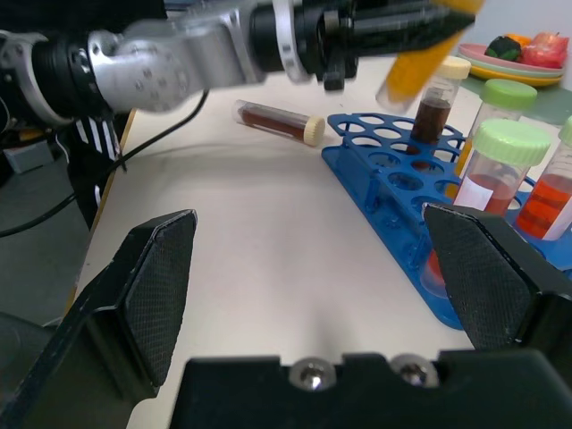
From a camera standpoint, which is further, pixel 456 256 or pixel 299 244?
pixel 299 244

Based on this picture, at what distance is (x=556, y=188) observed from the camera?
0.21 meters

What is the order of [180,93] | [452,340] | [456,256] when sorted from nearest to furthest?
[456,256] → [452,340] → [180,93]

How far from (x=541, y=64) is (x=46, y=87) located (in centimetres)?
80.2

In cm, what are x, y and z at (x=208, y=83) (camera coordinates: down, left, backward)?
(-9.7, 5.4, -26.2)

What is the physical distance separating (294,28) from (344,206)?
0.15m

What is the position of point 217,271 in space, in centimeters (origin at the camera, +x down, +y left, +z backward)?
(4.0, 4.5, -24.8)

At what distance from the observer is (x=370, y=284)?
0.808ft

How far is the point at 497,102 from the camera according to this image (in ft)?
0.77

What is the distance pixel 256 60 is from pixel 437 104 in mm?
165

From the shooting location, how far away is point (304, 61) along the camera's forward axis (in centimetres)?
23.8

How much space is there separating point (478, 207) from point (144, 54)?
234mm

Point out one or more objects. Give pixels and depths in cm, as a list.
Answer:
- cream cap (314,131): 38.9 cm

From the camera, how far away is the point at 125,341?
6.4 cm

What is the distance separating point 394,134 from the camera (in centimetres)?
41.1

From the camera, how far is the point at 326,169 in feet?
1.20

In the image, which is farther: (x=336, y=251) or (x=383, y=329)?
(x=336, y=251)

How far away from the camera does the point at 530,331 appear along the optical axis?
64 mm
